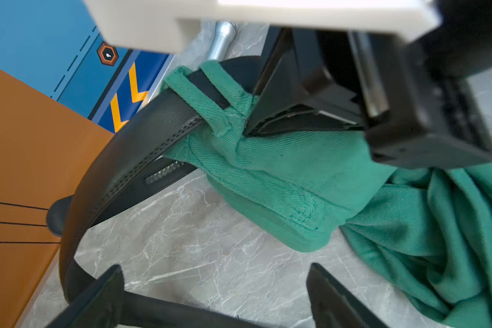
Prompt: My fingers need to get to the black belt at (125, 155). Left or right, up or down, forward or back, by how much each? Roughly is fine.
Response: 57 mm to the left, 30 mm up, 55 mm forward

